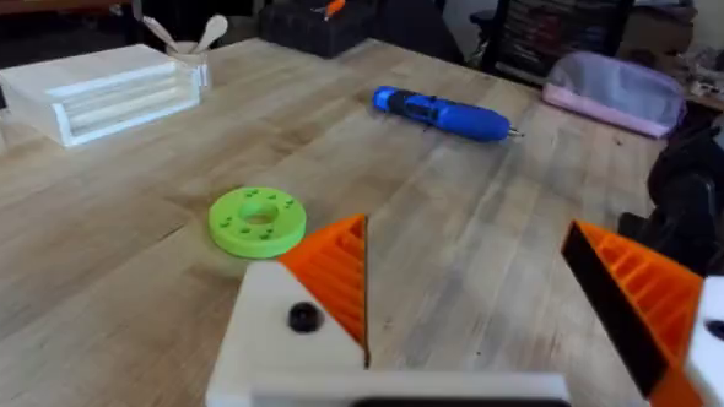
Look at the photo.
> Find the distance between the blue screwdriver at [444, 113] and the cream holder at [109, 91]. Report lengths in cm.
~44.6 cm
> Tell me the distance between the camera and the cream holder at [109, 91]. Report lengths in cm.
~55.0 cm
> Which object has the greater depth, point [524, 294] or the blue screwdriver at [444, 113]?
The blue screwdriver at [444, 113]
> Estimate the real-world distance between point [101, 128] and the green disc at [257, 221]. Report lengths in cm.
~25.3 cm
